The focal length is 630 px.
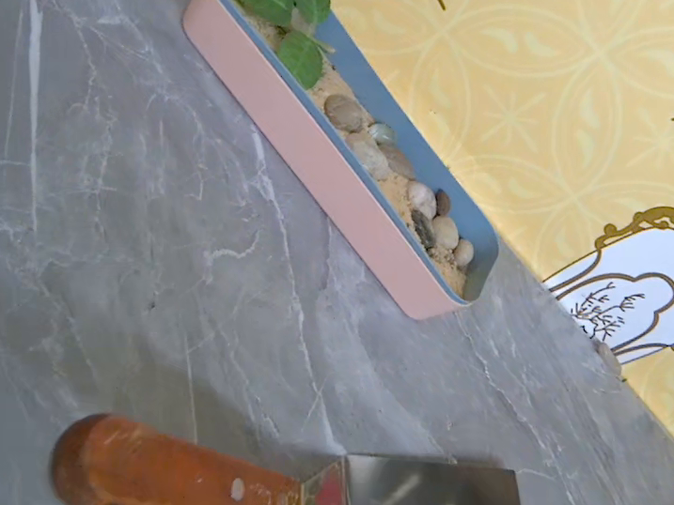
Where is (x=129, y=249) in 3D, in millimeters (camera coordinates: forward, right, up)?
(328, -98, 3)

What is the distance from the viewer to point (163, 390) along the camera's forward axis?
12.21 inches

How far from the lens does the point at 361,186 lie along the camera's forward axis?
1.297 feet

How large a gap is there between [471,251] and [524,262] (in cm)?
17.5

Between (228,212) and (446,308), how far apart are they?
0.150m

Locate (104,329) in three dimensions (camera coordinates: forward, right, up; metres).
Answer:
(0.305, -0.101, -0.030)

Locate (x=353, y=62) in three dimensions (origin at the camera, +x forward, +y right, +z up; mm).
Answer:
(446, 14, 129)

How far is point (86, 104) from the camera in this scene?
1.132 ft

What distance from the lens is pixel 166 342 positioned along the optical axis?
32.0 centimetres

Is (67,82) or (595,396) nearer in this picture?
(67,82)

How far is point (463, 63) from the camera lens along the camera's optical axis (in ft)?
1.695

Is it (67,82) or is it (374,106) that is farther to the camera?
(374,106)

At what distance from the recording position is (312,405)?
358 millimetres

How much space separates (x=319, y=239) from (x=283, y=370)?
0.090 meters

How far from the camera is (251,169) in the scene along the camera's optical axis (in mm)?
401

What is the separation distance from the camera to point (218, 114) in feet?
1.313

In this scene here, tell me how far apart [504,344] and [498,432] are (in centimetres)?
7.1

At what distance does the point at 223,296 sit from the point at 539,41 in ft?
1.038

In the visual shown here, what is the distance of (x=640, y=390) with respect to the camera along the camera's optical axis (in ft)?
2.093

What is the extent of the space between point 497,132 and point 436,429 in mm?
255

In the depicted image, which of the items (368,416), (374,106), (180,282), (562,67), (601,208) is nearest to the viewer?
(180,282)

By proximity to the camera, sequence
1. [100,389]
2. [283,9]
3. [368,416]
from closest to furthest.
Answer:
1. [100,389]
2. [368,416]
3. [283,9]
